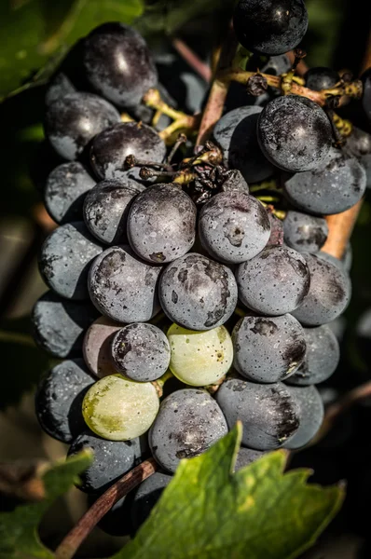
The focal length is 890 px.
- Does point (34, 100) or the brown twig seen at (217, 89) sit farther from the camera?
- Point (34, 100)
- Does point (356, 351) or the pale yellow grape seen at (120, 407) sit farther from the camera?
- Point (356, 351)
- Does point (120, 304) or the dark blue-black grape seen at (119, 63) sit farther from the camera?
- The dark blue-black grape seen at (119, 63)
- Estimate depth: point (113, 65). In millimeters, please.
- Approx. 181 mm
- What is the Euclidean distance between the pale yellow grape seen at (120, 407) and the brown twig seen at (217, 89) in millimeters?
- Approx. 64 mm
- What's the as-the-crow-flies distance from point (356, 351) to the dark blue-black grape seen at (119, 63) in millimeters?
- Approx. 103 mm
